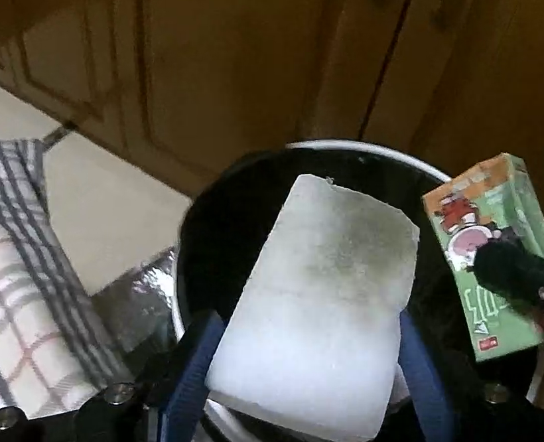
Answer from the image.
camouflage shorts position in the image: No camouflage shorts in this image
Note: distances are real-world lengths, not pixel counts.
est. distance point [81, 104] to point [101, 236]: 30.2 centimetres
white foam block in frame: Yes
